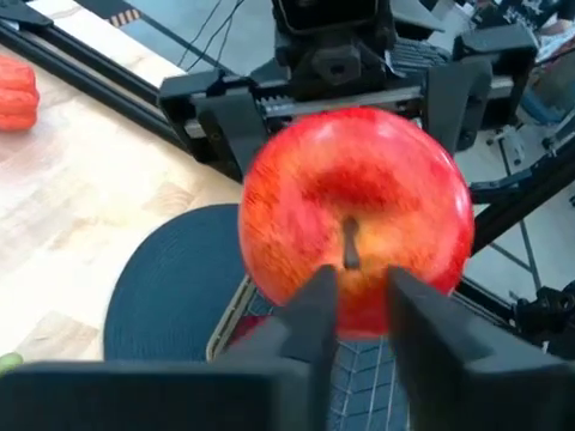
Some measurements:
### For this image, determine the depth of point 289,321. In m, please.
~0.072 metres

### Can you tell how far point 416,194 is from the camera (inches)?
~4.2 inches

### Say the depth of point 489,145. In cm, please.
~364.4 centimetres

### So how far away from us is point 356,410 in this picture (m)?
~0.445 metres

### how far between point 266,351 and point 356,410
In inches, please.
~17.5 inches

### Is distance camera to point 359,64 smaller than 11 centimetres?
no

